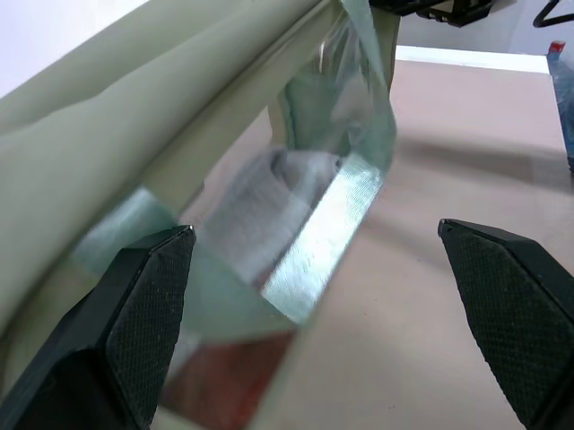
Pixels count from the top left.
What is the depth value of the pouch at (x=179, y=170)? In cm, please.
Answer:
approx. 9.9 cm
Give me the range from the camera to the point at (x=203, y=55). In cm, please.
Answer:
approx. 9.7 cm
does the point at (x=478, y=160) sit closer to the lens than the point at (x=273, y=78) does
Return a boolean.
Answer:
false
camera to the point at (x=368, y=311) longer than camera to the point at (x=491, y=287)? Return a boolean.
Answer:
true
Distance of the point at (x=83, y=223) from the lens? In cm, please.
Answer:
approx. 8.4 cm
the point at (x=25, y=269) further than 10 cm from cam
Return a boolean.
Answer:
false
